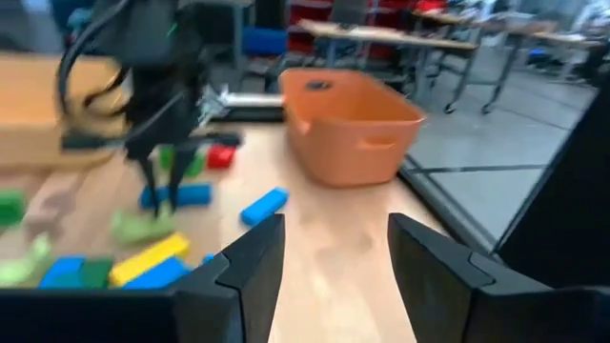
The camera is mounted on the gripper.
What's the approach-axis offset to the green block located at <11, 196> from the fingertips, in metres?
Looking down the gripper's axis, the fingertips are behind the green block located at <11, 196> by 0.223 metres.
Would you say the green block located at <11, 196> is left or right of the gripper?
To bring the tool in line with the green block located at <11, 196>, nudge it left.
